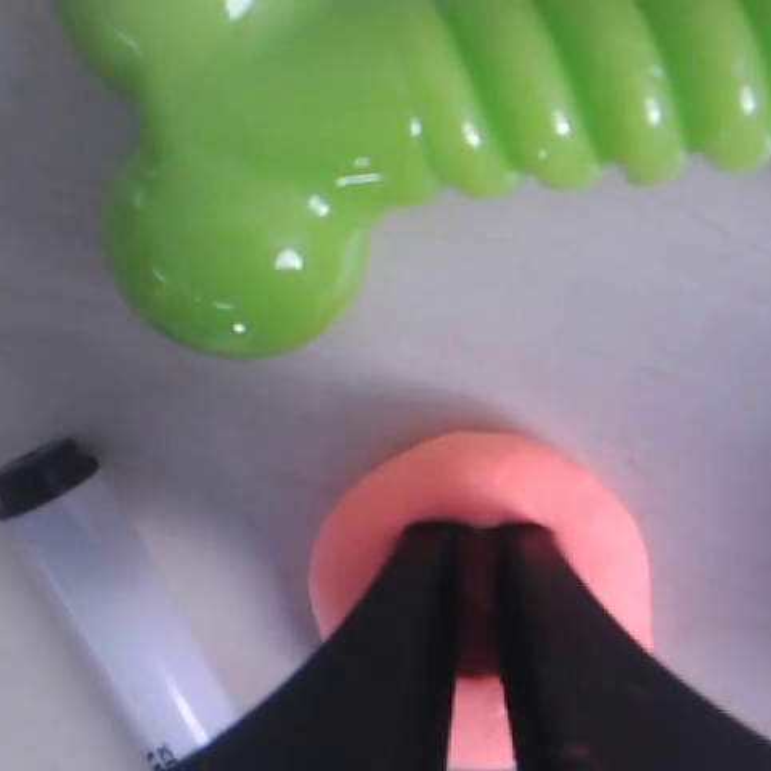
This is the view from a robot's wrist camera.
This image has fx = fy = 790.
Shift the hand to face the green ribbed toy: how much over and up or down, in cm?
Answer:
2.0 cm to the left, 6.7 cm up
